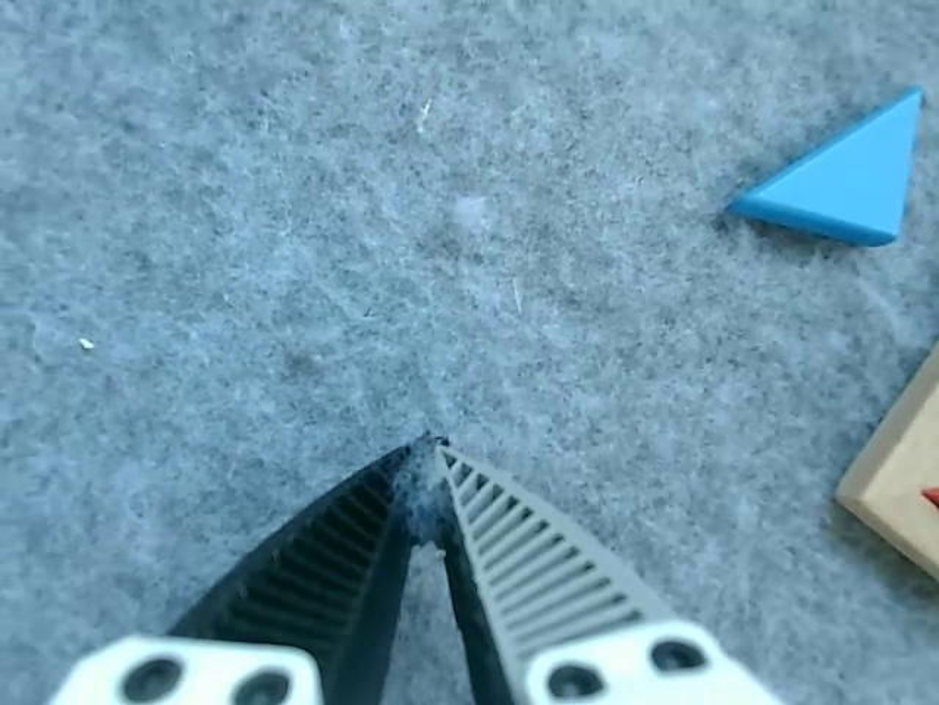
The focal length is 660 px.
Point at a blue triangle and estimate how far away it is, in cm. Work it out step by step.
Position in the image: (842, 191)
Edges: (823, 146), (885, 244)
Size in the image = sqrt((885 - 823)^2 + (244 - 146)^2) = 116 px
True size ≈ 2.3 cm
Distance from the camera = focal length * true size / size in the image = 660 * 2.3 / 116 = 13.1 cm
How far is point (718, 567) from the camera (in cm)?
13.3
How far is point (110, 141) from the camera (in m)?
0.131
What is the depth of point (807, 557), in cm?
13.4
